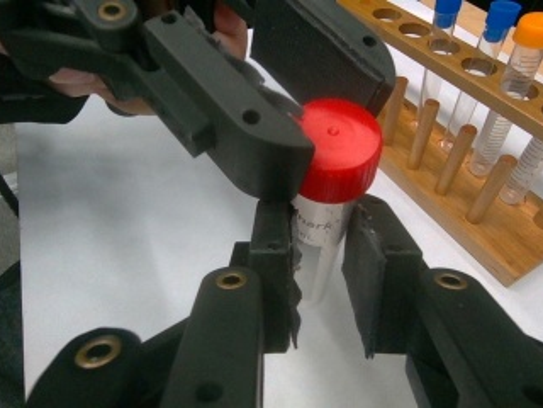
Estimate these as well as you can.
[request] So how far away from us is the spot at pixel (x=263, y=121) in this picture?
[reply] 6.6 centimetres
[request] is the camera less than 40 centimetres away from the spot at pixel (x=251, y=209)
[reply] yes
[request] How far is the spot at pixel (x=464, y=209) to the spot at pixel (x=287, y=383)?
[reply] 16.4 centimetres
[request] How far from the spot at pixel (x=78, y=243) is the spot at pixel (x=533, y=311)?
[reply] 30.8 centimetres
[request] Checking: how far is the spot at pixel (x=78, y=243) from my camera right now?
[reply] 27.1 centimetres
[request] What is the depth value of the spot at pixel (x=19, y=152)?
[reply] 33.8 centimetres
